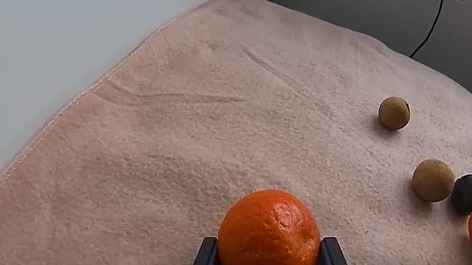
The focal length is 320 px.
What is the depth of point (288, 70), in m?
0.24
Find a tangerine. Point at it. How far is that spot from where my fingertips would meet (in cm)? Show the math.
Where the fingertips would meet: pixel (269, 246), depth ≈ 13.1 cm
Tangerine: pixel (269, 232), depth ≈ 9.9 cm
Forward = object depth − fingertip depth = 9.9 − 13.1 = -3.2 cm
Right of the fingertips ≈ 0.0 cm
Down from the fingertips ≈ -1.3 cm
Straight-line distance = √(forward² + right² + down²) = √((-3.2)² + 0.0² + (-1.3)²) = 3.5 cm
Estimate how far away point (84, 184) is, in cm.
12.7
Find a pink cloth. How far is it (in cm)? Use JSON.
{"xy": [246, 95], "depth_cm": 20.3}
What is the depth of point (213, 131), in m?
0.17
